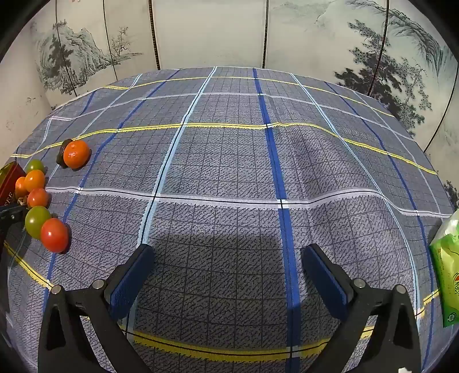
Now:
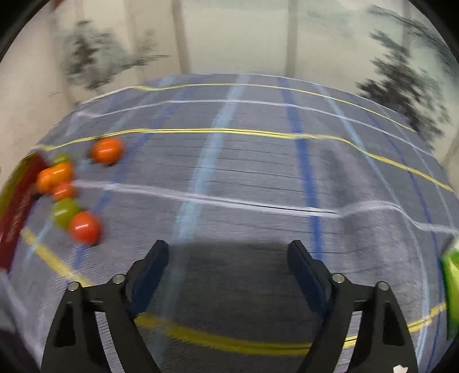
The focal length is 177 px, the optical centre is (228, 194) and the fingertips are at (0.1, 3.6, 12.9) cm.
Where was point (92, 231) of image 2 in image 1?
[62, 237]
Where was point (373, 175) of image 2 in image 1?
[350, 161]
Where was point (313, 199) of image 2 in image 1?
[282, 191]
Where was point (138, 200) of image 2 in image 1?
[104, 202]
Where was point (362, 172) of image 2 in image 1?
[338, 158]
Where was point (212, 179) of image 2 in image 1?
[178, 175]
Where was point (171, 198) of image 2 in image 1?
[137, 199]
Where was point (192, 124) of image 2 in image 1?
[160, 120]
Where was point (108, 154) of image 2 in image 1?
[76, 158]
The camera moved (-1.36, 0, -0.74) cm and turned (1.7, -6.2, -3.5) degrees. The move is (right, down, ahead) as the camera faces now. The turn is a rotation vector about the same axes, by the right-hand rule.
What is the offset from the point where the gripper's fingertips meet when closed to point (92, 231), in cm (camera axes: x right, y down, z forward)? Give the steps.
Same point in image 1: (62, 237)
Lens distortion: too large to triangulate
Depth by eye ≈ 11.7 cm
Right of the camera ≈ -11.7 cm
Down from the camera ≈ 3.1 cm
Offset = (right, down, depth) - fingertips = (-11.7, 3.1, 11.7) - (0.1, 3.6, 12.9) = (-11.8, -0.5, -1.2) cm
Between the fingers? no
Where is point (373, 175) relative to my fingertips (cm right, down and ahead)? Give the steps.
Same point in image 1: (350, 161)
Lens distortion: too large to triangulate
Depth by eye ≈ 13.5 cm
Right of the camera ≈ 14.8 cm
Down from the camera ≈ -2.0 cm
Offset = (right, down, depth) - fingertips = (14.8, -2.0, 13.5) - (0.1, 3.6, 12.9) = (14.7, -5.6, 0.6) cm
Between the fingers? no
